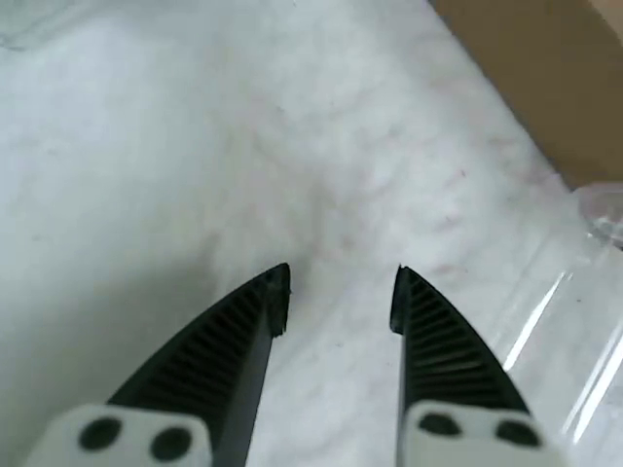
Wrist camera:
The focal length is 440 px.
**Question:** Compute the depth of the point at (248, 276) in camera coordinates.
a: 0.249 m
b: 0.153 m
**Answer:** b

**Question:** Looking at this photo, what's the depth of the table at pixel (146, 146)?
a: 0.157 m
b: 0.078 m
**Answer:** a

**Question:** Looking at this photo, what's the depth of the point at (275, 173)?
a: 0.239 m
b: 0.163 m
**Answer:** b

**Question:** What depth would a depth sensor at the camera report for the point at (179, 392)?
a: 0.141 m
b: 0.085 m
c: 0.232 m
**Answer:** b

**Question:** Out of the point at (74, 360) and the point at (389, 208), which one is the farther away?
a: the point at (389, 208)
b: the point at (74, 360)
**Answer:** a

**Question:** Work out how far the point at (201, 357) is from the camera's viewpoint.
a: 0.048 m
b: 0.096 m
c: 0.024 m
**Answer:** b

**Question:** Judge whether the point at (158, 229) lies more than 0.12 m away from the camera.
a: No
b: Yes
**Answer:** b

